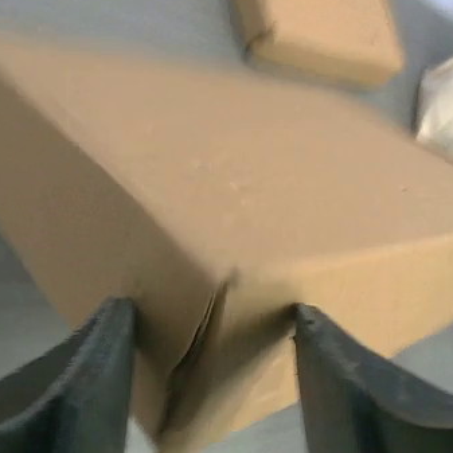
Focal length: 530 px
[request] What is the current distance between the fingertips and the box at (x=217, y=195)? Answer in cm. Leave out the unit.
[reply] 3.7
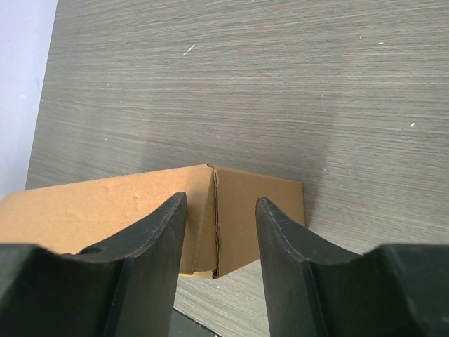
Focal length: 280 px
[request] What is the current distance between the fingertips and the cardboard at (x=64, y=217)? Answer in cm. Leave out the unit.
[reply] 13.4
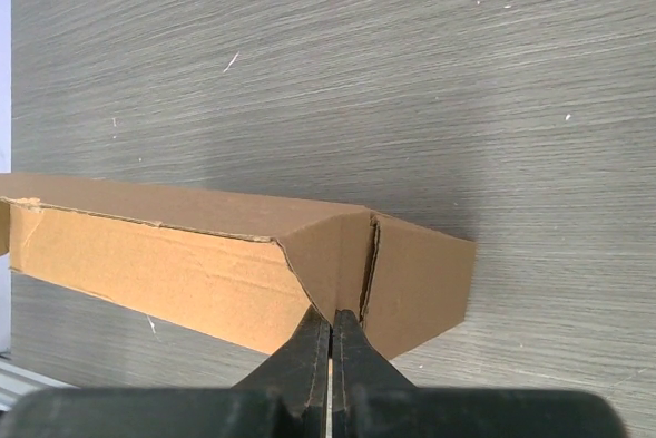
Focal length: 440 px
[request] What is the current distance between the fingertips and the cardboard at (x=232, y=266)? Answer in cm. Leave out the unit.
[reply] 5.7
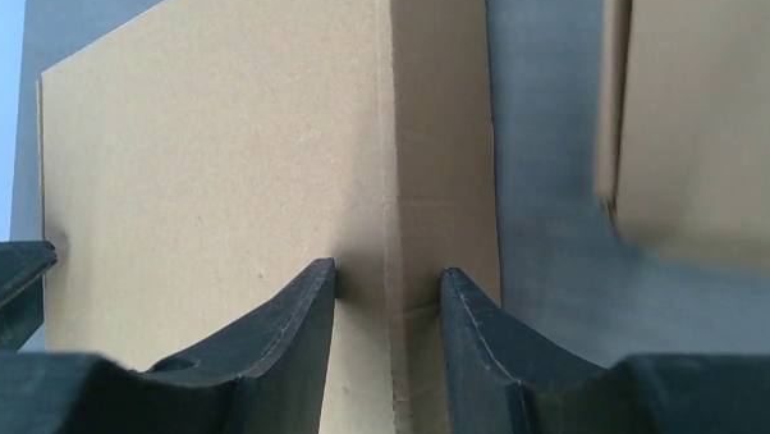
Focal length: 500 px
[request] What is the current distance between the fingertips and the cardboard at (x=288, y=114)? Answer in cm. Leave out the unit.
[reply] 6.1
